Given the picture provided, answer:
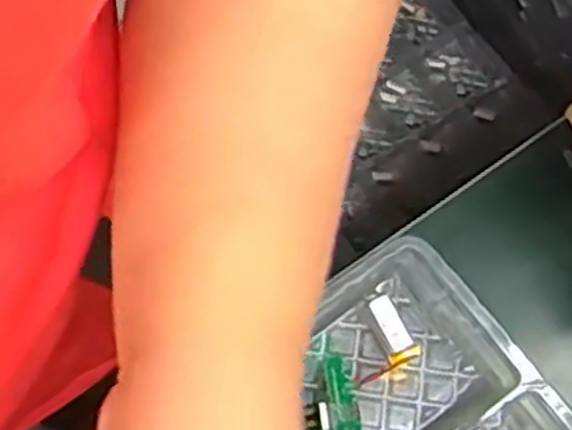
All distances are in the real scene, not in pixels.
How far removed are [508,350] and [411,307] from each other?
0.053 meters

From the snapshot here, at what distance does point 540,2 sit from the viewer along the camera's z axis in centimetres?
105.3

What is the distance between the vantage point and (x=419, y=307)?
0.379 m

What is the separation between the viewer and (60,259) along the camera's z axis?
24.2cm

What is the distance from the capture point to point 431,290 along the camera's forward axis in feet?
1.227

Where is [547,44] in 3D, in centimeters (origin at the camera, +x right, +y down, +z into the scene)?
(32.3, -21.2, 107.7)

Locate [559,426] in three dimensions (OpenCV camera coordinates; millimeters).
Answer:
(111, 87, 345)

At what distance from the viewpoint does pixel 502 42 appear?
1124 mm

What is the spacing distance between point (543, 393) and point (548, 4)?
31.75 inches

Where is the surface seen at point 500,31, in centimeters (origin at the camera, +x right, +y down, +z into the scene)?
(27.7, -23.9, 111.8)

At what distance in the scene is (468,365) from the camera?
370 millimetres

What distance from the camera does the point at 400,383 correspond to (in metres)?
0.381

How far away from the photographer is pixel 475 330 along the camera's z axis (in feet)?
1.207

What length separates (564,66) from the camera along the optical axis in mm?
1076

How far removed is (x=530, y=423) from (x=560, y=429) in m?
0.019
